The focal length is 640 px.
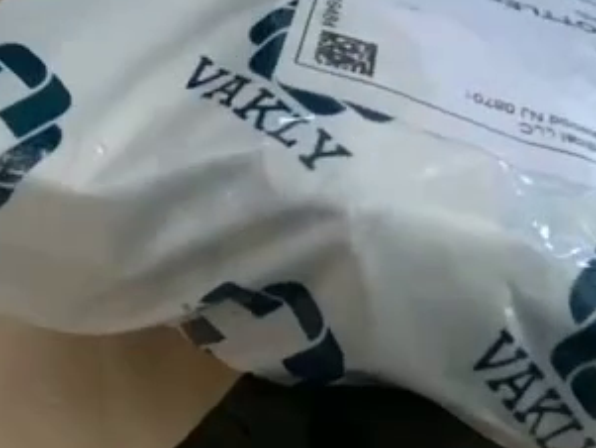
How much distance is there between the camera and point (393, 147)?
0.251 feet

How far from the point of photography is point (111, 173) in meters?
0.072

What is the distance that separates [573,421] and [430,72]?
0.151ft

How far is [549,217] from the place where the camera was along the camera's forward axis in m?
0.077

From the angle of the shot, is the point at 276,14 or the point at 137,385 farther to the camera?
the point at 137,385

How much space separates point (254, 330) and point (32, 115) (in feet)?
0.123

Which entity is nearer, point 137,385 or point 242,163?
point 242,163

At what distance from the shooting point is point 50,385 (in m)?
0.116

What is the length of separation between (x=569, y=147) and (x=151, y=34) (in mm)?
56

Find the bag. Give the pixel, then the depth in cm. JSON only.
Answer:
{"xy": [339, 203], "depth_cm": 7.0}

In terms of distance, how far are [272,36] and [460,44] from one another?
0.090 feet

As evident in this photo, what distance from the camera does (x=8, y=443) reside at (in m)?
0.109

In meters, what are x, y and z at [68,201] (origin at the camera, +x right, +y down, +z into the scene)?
(-0.026, -0.003, 0.071)

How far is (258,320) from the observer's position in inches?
3.01

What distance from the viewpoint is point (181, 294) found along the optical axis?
0.076 m

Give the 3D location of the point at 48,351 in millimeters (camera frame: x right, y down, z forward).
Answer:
(-48, 25, 118)

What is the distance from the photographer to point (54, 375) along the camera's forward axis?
0.383ft

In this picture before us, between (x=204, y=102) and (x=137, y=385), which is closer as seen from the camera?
(x=204, y=102)
